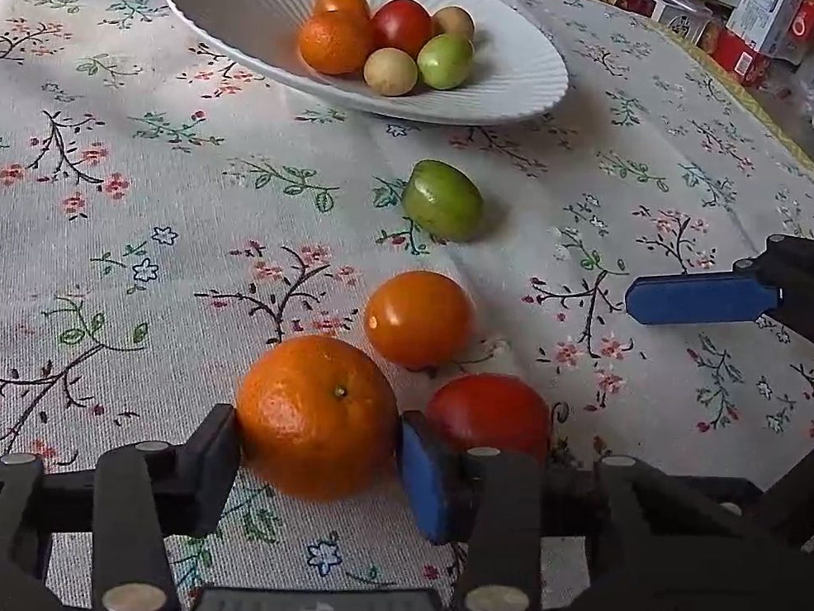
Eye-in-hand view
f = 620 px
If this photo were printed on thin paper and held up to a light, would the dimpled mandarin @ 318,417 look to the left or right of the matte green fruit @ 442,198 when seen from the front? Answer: left
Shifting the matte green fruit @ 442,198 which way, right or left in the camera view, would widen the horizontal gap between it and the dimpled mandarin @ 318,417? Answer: right
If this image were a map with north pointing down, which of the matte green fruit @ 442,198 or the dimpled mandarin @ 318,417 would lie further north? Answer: the dimpled mandarin
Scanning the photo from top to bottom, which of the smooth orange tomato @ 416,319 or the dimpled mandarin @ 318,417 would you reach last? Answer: the dimpled mandarin
